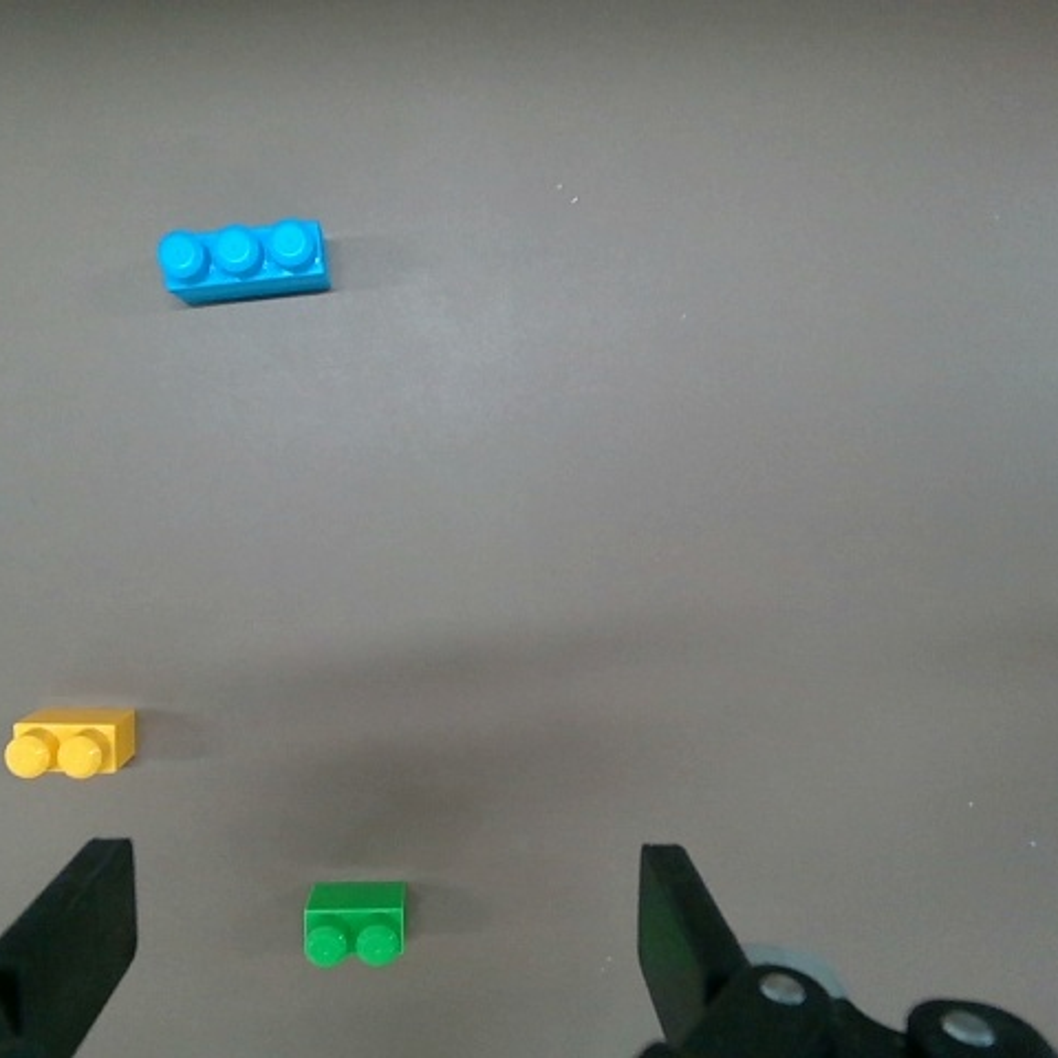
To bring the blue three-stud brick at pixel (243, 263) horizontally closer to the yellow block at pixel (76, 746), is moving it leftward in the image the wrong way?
no
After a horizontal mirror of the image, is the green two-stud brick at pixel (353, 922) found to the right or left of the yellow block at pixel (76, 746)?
left
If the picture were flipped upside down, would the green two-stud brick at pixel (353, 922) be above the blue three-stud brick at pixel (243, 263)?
yes
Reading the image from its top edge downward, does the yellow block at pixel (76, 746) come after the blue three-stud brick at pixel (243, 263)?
yes
